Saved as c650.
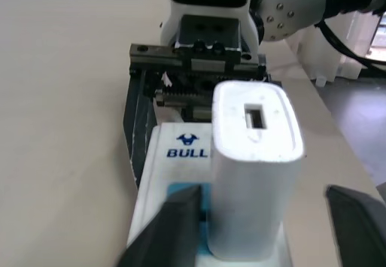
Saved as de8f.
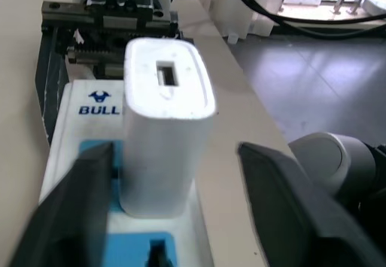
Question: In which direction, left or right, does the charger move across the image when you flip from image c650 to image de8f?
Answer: left

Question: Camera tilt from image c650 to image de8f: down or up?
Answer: down

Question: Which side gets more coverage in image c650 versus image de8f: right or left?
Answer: left

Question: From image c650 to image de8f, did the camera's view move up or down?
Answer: down

